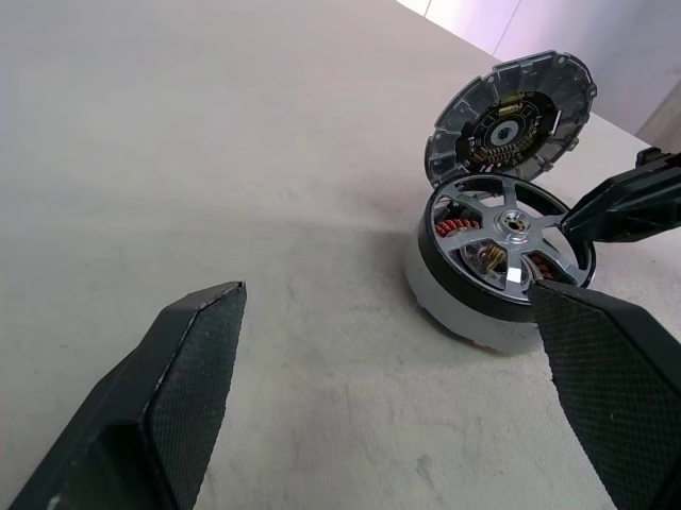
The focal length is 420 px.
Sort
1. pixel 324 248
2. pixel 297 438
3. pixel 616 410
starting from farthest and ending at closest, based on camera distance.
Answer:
1. pixel 324 248
2. pixel 297 438
3. pixel 616 410

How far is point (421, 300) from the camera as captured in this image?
0.633ft

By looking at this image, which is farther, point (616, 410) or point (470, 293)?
point (470, 293)

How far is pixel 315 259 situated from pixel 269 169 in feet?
0.249

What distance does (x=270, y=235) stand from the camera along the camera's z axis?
21.4 centimetres

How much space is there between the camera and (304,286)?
19.8 centimetres

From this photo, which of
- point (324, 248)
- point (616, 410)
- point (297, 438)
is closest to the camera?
point (616, 410)

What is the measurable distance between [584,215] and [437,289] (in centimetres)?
7.5

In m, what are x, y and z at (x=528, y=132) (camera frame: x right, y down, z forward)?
(0.088, -0.061, 0.199)

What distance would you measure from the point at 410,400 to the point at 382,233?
0.328 ft

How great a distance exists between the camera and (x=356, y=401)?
6.49 inches

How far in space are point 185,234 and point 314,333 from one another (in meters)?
0.078

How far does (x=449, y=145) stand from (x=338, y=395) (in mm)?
127

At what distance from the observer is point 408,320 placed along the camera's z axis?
0.659 ft

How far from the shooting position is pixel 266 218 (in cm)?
22.2

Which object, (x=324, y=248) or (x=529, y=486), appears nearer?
(x=529, y=486)

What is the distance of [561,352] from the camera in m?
0.089

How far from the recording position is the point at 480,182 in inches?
8.36

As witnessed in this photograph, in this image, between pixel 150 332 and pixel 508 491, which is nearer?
pixel 150 332

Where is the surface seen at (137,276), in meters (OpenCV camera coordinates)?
(-0.086, 0.007, 0.174)

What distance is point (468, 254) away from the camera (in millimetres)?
183

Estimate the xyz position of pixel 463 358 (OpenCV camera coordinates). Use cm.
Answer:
(5.5, 4.6, 19.4)

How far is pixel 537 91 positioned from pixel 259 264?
146 millimetres
